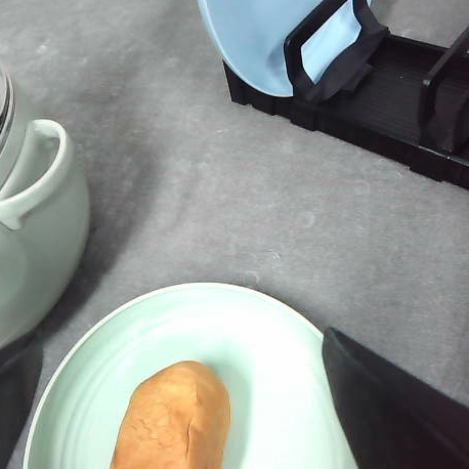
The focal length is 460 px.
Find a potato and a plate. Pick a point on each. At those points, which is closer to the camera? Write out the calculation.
Potato: at (172, 425), depth ≈ 23.7 cm
Plate: at (256, 329), depth ≈ 30.4 cm
Compare the depths: 23.7 < 30.4
Closer: potato
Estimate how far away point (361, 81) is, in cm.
40.3
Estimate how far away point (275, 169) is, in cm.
38.7
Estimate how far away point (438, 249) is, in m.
0.312
